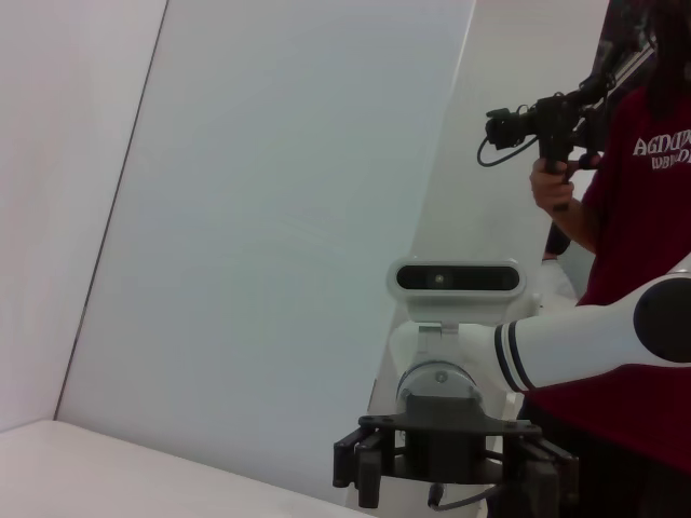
measured depth of the red shirt near 648,215 (metres):
1.027
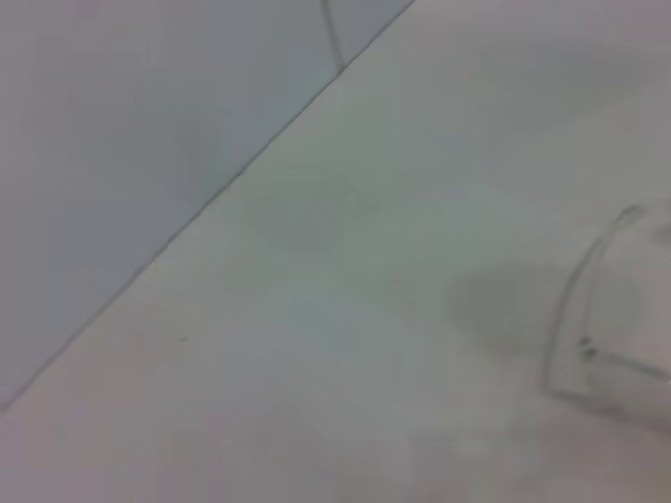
measured depth of pixel 489,330 (metres):
0.382
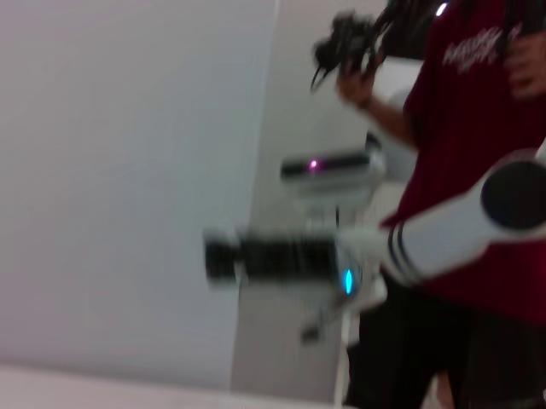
measured depth of the red shirt near 477,171 (metres):
0.890
